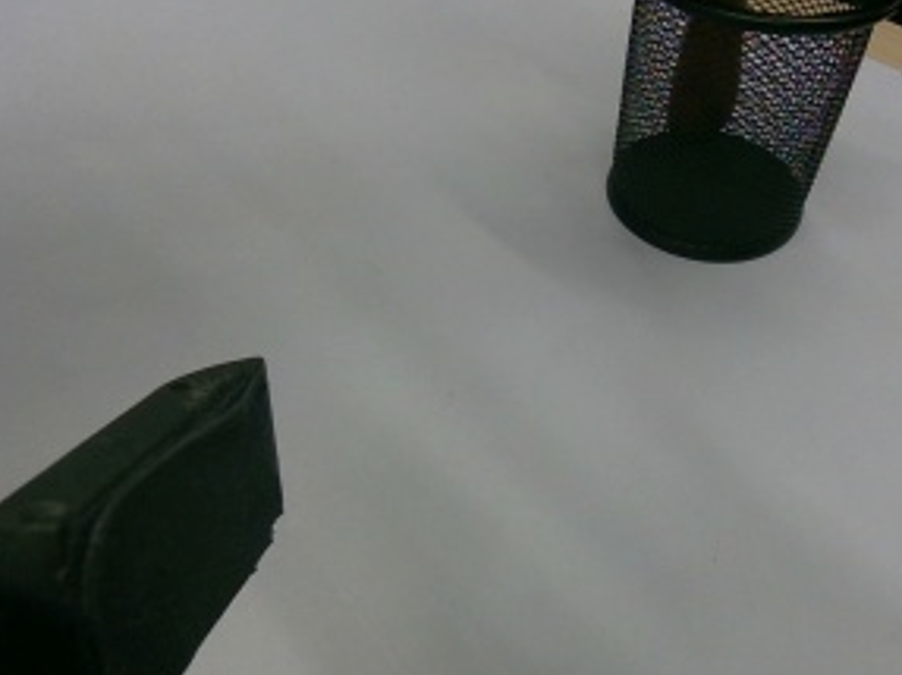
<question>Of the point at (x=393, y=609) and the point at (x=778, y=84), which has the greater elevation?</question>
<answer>The point at (x=778, y=84).</answer>
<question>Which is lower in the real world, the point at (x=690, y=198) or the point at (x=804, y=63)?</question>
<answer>The point at (x=690, y=198).</answer>
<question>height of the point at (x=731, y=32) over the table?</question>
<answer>9.0 centimeters.</answer>
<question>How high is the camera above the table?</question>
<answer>18.6 centimeters.</answer>
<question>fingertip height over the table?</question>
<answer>9.4 centimeters.</answer>
